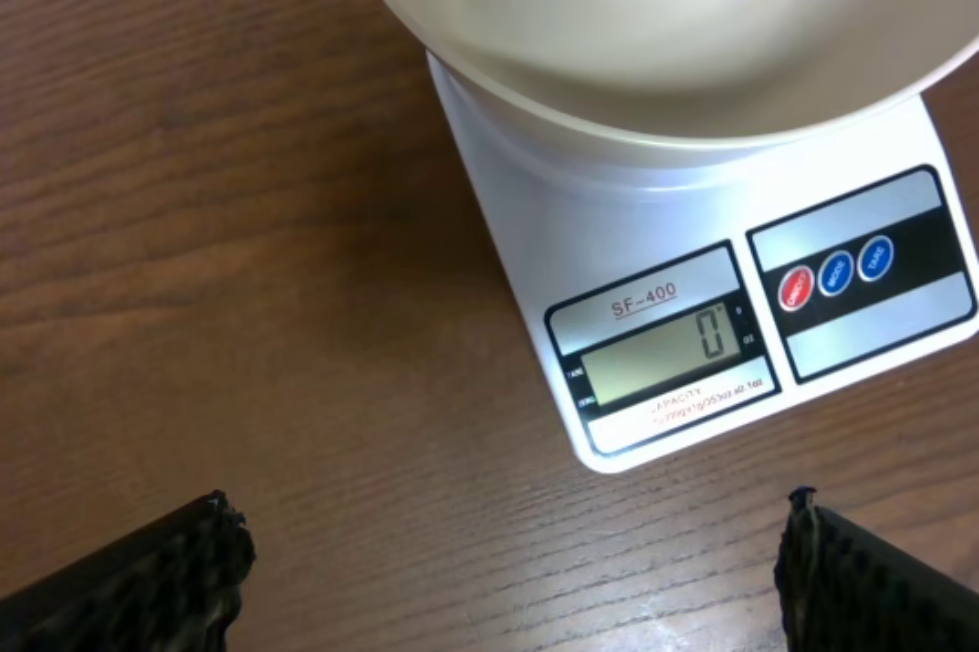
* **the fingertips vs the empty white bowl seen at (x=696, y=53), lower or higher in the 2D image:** lower
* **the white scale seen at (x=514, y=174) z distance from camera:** 7.8 inches
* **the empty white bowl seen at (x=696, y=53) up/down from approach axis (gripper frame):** up by 2.7 inches
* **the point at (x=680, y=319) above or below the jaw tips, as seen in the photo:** above
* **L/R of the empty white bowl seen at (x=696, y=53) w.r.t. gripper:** right
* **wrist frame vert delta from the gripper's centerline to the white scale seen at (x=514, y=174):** up by 1.2 inches
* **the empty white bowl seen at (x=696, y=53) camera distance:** 7.4 inches
